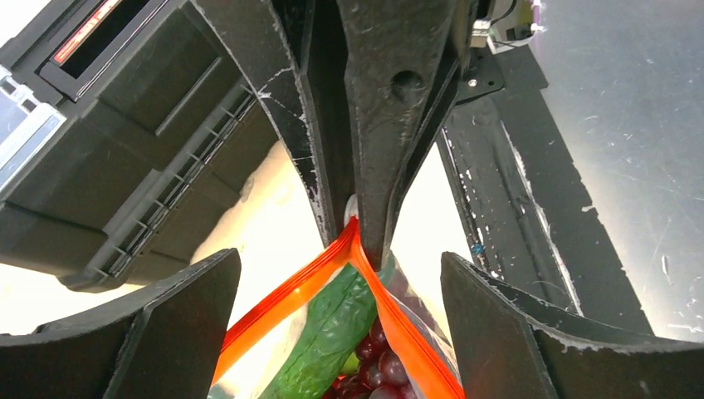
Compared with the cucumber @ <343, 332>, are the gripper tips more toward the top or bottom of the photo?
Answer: top
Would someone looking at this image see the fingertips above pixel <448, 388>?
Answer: yes
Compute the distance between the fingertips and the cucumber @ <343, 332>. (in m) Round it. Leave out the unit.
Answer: 0.05
